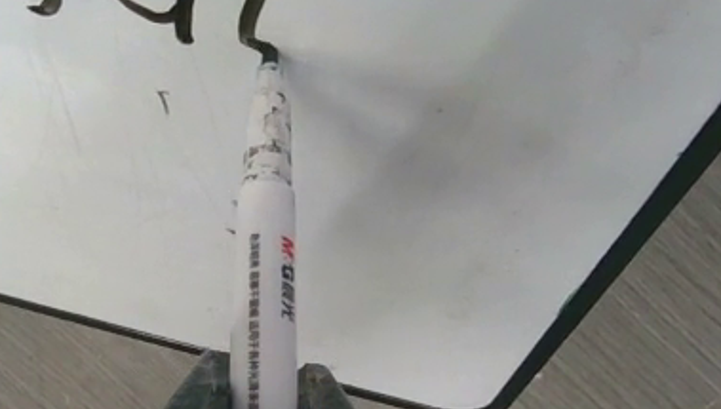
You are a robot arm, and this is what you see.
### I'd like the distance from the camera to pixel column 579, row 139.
about 16.3 centimeters

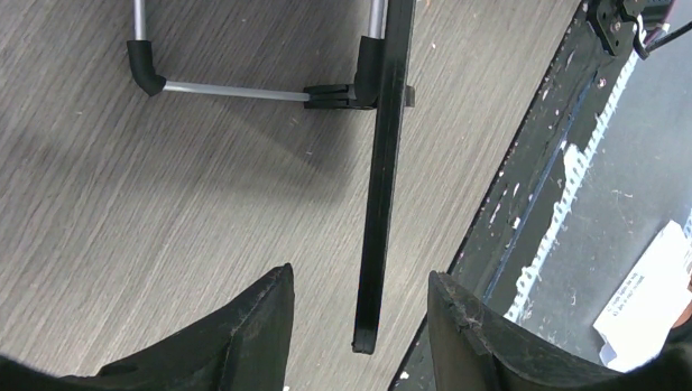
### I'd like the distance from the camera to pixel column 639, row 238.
about 63.7 centimeters

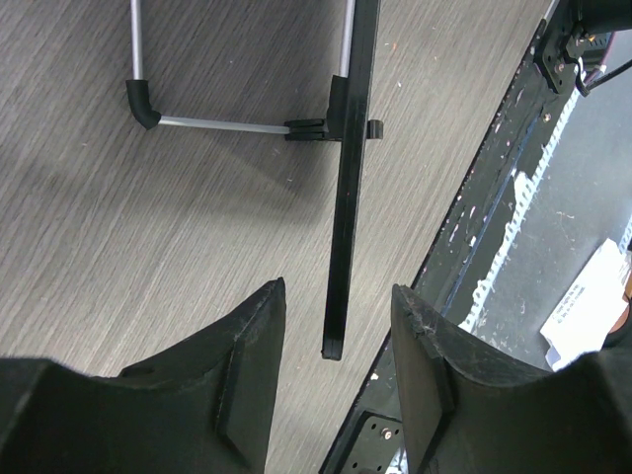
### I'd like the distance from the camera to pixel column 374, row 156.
about 34.8 centimeters

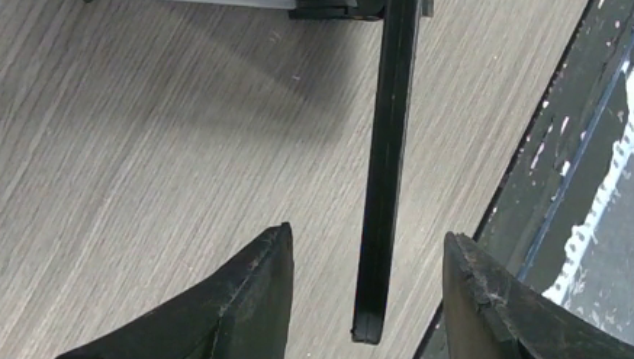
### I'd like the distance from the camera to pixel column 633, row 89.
about 47.5 centimeters

